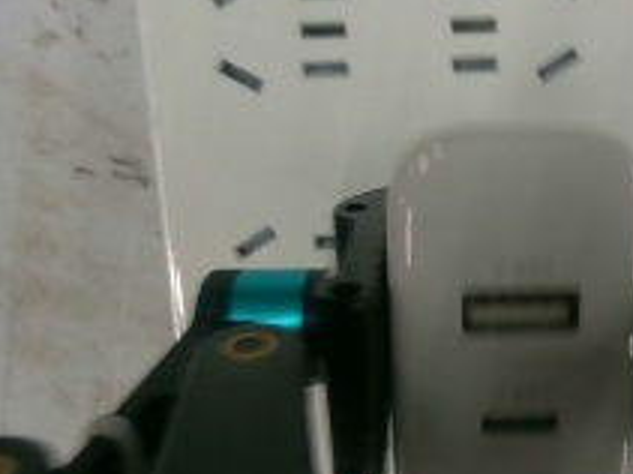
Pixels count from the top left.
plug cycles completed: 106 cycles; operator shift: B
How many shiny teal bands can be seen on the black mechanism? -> There is one shiny teal band.
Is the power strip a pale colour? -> Yes, the power strip is white or off-white.
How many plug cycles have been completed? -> 106 cycles
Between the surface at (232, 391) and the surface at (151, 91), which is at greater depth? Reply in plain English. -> Between the surface at (232, 391) and the surface at (151, 91), the object deeper in the scene is the surface at (151, 91).
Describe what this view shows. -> A white charger with two ports sits in front of a pale power strip with slanted and straight slots. A black gripper-like mechanism with a teal part reaches in from the lower left. The surface to the left is light and mottled with some dark marks.
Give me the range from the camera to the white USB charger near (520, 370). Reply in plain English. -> The range from the camera to the white USB charger near (520, 370) is 6.4 centimeters.
